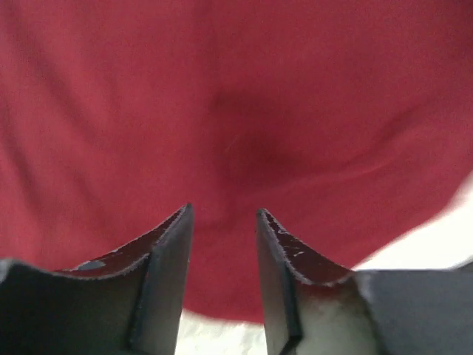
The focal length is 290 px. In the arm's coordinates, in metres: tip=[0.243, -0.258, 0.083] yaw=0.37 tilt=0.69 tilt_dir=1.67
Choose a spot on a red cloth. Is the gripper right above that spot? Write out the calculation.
Red cloth: pixel (322, 112)
Spot straight below the gripper: (207, 181)
Error right in the picture ~ 0.090 m
Error up in the picture ~ 0.052 m
Picture right, in the arm's axes = (cos(yaw), sin(yaw)) = (cos(0.37), sin(0.37)) = (0.932, 0.362)
Picture up, in the arm's axes = (-sin(yaw), cos(yaw)) = (-0.362, 0.932)
Move = error right * picture right + error up * picture up = 0.090 * (0.932, 0.362) + 0.052 * (-0.362, 0.932) = (0.065, 0.081) m
New position = tip + move = (0.243, -0.258) + (0.065, 0.081) = (0.308, -0.177) m
Distance to move = sqrt(0.065**2 + 0.081**2) = 0.104 m
Lined up (within 0.02 m)? 0.104 >= 0.02, so no
